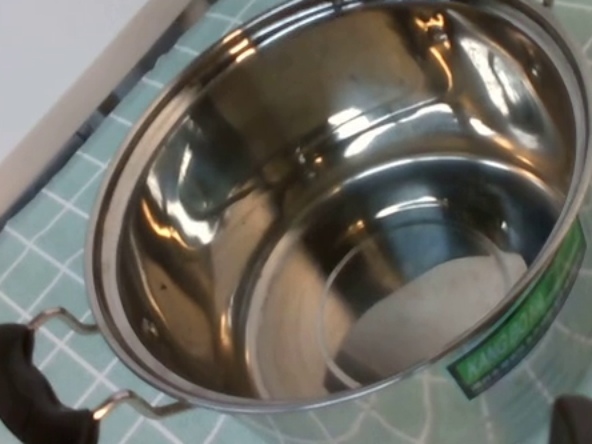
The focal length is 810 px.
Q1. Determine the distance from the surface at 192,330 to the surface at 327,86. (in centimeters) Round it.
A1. 15 cm

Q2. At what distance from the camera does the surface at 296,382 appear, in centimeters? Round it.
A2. 43 cm

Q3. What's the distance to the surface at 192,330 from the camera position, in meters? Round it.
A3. 0.41 m

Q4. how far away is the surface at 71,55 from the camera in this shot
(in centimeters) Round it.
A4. 75 cm

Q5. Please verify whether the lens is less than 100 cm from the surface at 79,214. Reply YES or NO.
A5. YES

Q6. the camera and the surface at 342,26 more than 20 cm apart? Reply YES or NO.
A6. YES

